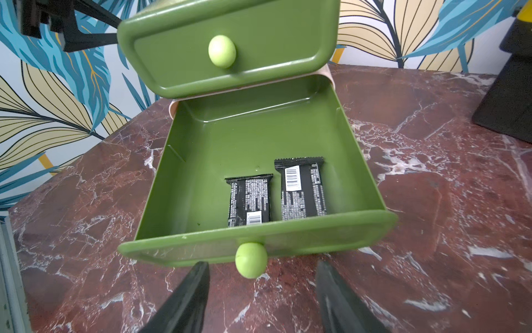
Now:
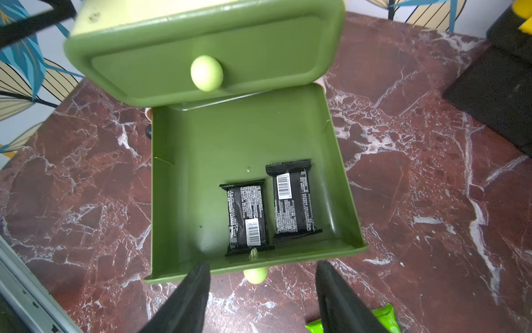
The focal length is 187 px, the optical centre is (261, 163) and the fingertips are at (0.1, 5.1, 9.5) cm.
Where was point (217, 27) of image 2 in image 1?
[232, 6]
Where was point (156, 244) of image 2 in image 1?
[145, 226]
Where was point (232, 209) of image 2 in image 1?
[234, 200]
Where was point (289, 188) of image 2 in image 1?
[298, 180]
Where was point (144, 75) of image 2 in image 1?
[171, 59]
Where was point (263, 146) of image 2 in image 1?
[273, 146]
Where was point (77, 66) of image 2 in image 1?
[124, 51]
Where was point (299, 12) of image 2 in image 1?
out of view
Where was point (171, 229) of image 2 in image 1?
[168, 216]
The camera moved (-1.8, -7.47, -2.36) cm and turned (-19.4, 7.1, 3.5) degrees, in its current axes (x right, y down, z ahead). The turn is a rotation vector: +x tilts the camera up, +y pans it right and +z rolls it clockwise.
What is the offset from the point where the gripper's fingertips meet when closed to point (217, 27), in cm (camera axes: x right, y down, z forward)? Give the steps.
Match in image 1: (232, 6)
Lens distortion: small
With the camera's turn undone = (232, 6) rotated by (19.4, -7.1, -3.5) degrees = (168, -161)
Disparity in y = -161 - 27 = -188 px
Pixels from centre = -161 - 163 = -324 px
Depth = (focal length * move down - pixels from centre * move ahead) / disparity = (187 * (-7.47) - (-324) * (-2.36)) / (-188) = (-1396.89 - 764.64) / (-188) = -2161.53 / (-188) = 11.5 cm
Right of the camera ≈ -2.7 cm
Down from the camera ≈ -7.8 cm
Offset = (right, down, depth) - fingertips = (-2.7, -7.8, 11.5) - (0.1, 5.1, 9.5) = (-2.8, -12.9, 2.0) cm
Between the fingers? no
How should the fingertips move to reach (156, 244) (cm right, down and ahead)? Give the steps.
Match in image 1: (145, 226)
Lens distortion: small
With the camera's turn undone = (145, 226) rotated by (19.4, -7.1, -3.5) degrees = (121, 171)
Disparity in y = 171 - 244 = -73 px
Pixels from centre = 171 - 163 = 8 px
Depth = (focal length * move down - pixels from centre * move ahead) / disparity = (187 * (-7.47) - 8 * (-2.36)) / (-73) = (-1396.89 - (-18.88)) / (-73) = -1378.01 / (-73) = 18.9 cm
Right of the camera ≈ -10.6 cm
Down from the camera ≈ 7.6 cm
Offset = (right, down, depth) - fingertips = (-10.6, 7.6, 18.9) - (0.1, 5.1, 9.5) = (-10.7, 2.5, 9.4) cm
Between the fingers? no
